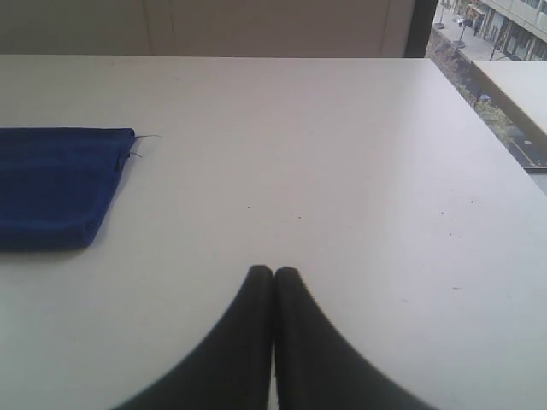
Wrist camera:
<question>i need the depth for the surface at (443, 389)
Measure in inches. Format: JSON</question>
<answer>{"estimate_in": 10.0}</answer>
<question>how far is the surface at (443, 389) from the surface at (159, 119) in real life
Measure in inches. Format: JSON</question>
<answer>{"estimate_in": 16.2}</answer>
<question>Say the depth of the surface at (260, 14). Measure in inches. Format: JSON</question>
<answer>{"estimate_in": 38.8}</answer>
<question>Of the surface at (159, 119) and the surface at (340, 20), which lies nearer to the camera? Format: JSON</question>
<answer>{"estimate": "surface at (159, 119)"}</answer>
<question>Tell me if the surface at (86, 226) is nearer to the camera than 33 in. Format: JSON</question>
<answer>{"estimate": true}</answer>
<question>Report the depth value at the surface at (488, 91). Measure in inches. Format: JSON</question>
<answer>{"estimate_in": 26.2}</answer>
<question>For this image, determine the depth of the surface at (174, 225). Measure in inches. Format: JSON</question>
<answer>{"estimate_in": 14.4}</answer>
